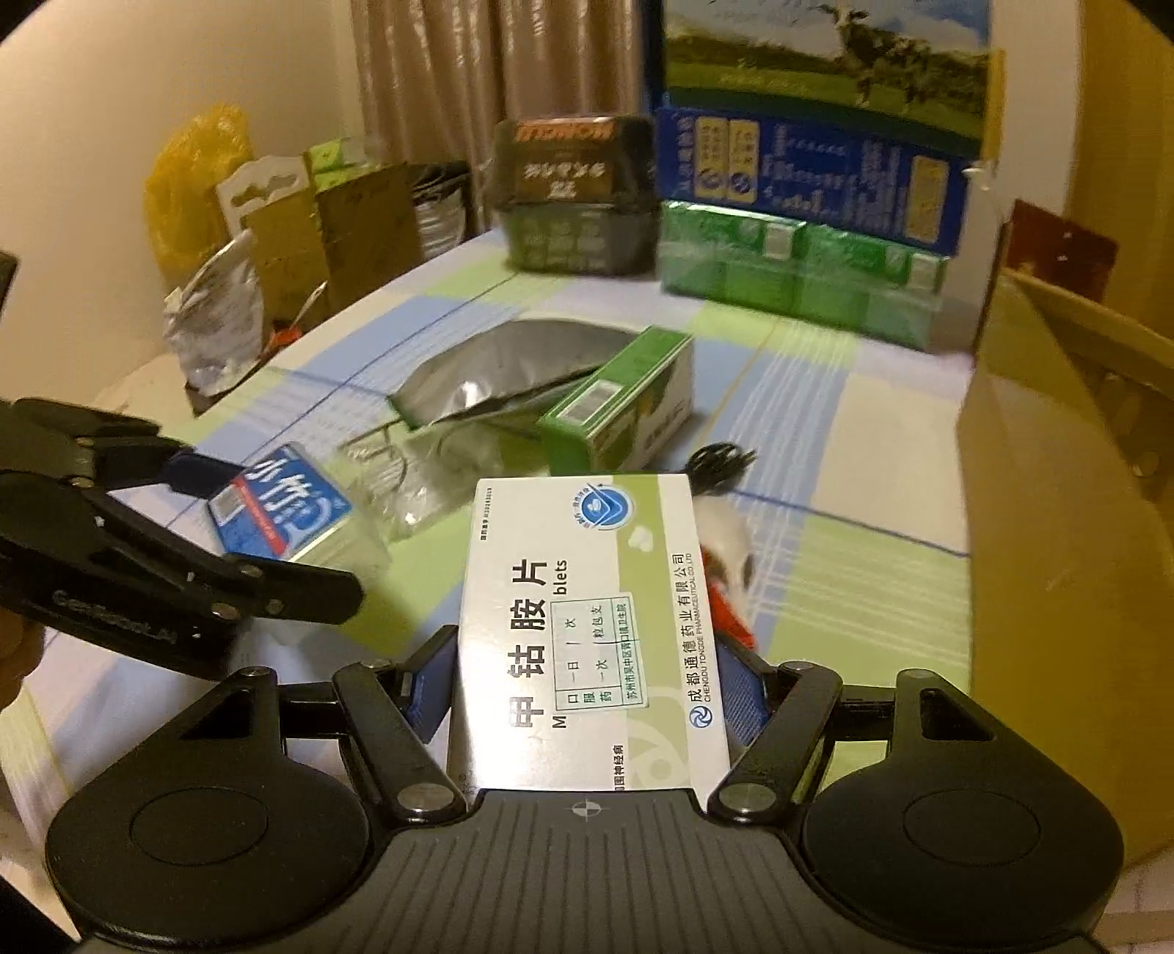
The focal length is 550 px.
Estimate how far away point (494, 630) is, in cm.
13.6
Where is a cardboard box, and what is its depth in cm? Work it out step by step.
Pixel: (585, 650)
Edges: (459, 632), (713, 640)
Span in the image = sqrt((713 - 459)**2 + (640 - 632)**2) = 254 px
Real span ~ 6.4 cm
Depth = focal length * real span / span in the image = 550 * 6.4 / 254 = 13.9 cm
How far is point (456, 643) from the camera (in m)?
0.13
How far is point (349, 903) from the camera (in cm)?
3.9
